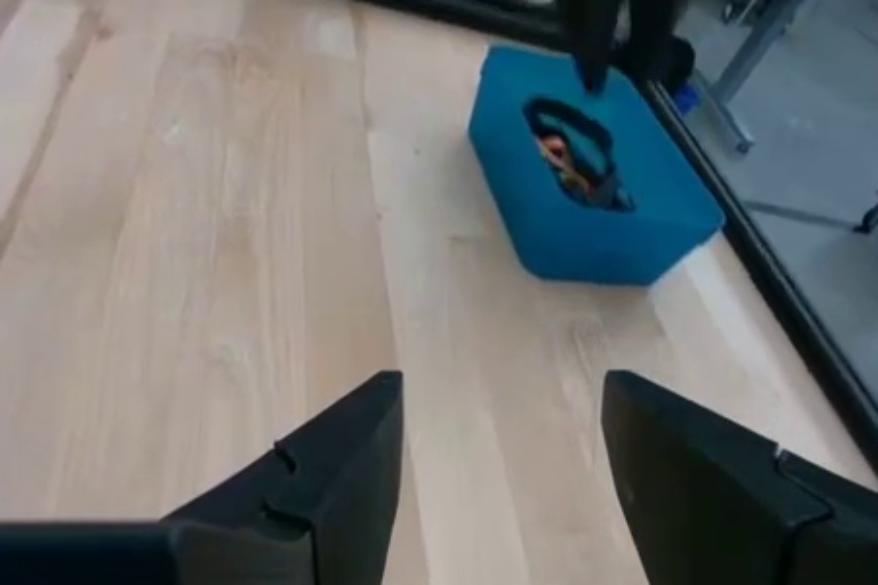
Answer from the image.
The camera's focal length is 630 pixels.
From the fingertips, the distance to the teal bin at (x=603, y=238) comes to 28.7 centimetres.
